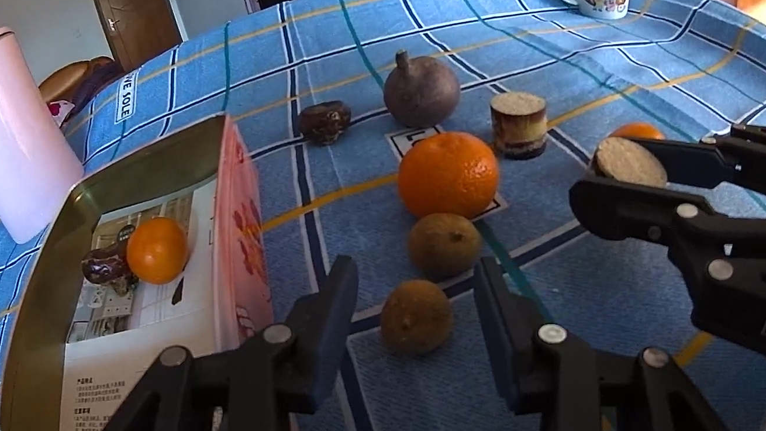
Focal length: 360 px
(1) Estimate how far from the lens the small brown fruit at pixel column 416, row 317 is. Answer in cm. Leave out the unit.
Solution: 11.2
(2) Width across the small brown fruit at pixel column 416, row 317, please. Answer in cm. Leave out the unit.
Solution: 2.5
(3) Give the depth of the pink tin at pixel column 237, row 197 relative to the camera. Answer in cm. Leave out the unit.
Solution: 16.1
